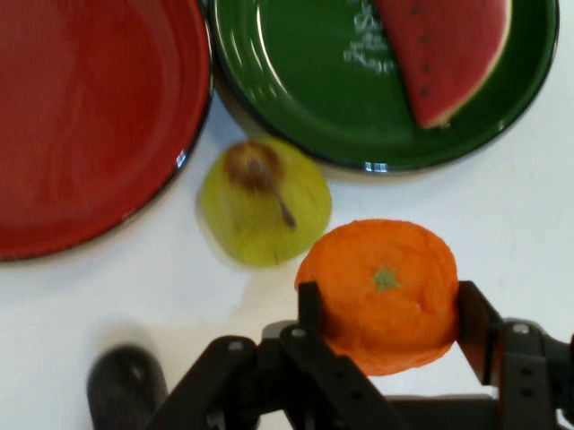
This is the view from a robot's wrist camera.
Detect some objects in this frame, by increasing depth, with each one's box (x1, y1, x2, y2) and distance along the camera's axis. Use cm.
- green pear: [200, 138, 332, 266]; 27.5 cm
- watermelon slice: [374, 0, 512, 128]; 34.4 cm
- red plate: [0, 0, 212, 260]; 35.8 cm
- green plate: [210, 0, 559, 173]; 36.8 cm

